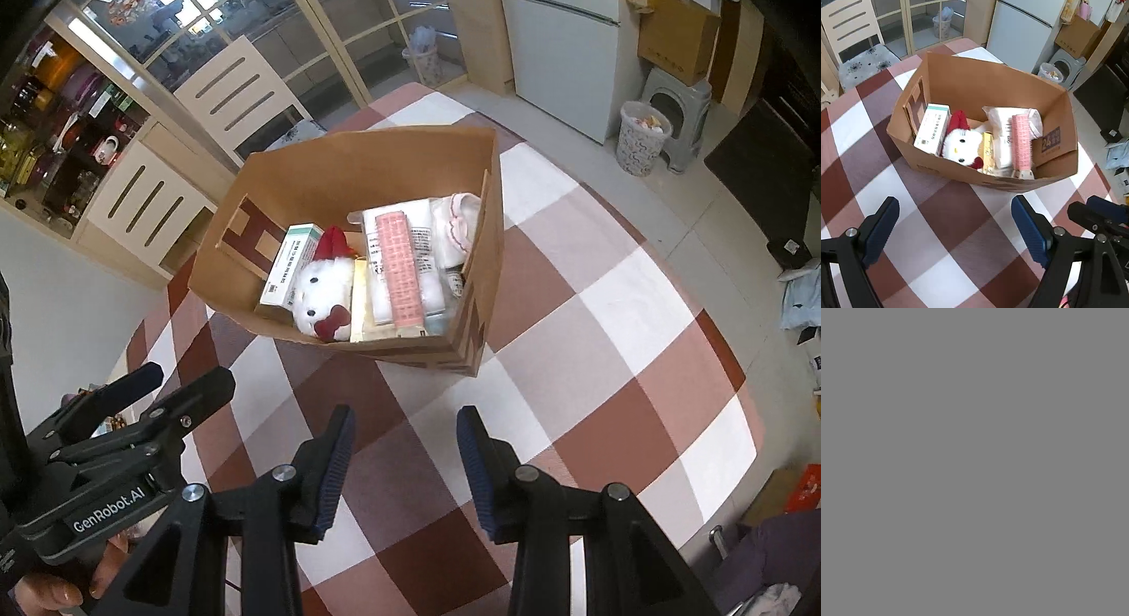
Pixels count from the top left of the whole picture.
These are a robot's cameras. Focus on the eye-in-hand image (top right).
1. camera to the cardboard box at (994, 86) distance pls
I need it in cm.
25.2
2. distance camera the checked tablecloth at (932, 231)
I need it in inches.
10.7
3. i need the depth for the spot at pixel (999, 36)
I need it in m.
1.313
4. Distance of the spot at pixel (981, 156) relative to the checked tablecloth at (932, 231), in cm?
16.1
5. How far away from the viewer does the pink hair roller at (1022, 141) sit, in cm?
23.1
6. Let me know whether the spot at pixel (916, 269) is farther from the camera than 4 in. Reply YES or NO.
YES
